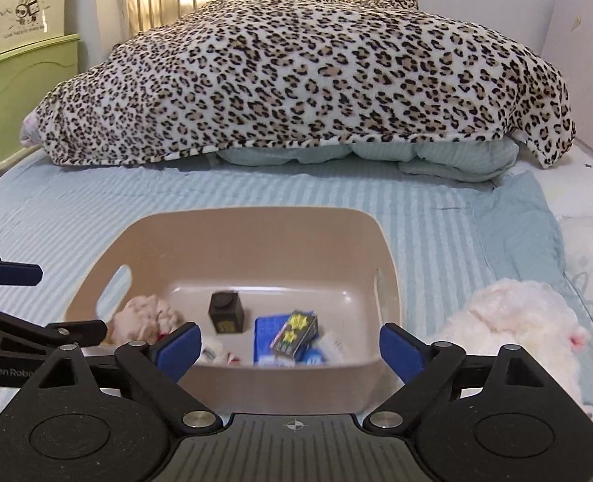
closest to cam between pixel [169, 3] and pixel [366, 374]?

pixel [366, 374]

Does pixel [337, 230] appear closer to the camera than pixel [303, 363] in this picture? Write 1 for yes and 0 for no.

0

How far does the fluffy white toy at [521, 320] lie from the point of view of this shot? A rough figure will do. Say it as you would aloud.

twenty-two centimetres

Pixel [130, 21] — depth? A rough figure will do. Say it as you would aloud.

one hundred twenty-seven centimetres

